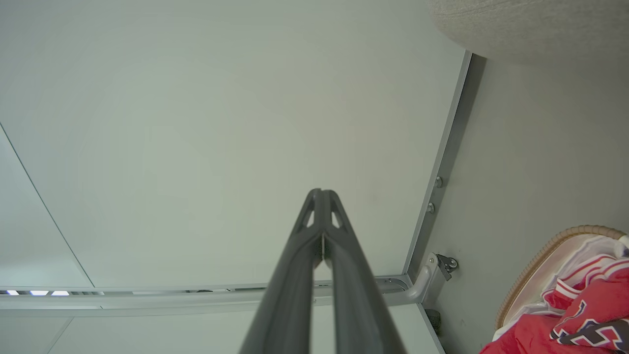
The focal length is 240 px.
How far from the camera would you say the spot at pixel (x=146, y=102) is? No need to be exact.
About 57 centimeters

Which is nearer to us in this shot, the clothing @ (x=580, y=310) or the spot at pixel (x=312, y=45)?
The clothing @ (x=580, y=310)

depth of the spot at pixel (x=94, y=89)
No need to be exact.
About 54 centimeters

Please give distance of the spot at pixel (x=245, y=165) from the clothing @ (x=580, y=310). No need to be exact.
About 68 centimeters

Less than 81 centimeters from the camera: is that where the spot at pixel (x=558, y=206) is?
Yes

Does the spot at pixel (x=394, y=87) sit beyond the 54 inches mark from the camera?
No

